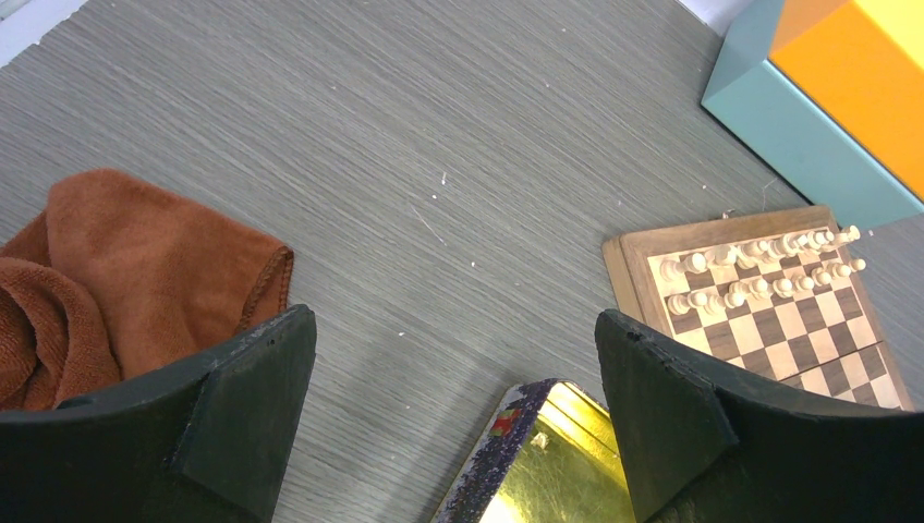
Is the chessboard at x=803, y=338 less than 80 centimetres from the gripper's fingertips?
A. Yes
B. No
A
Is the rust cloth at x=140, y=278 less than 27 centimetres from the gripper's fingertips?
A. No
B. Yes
B
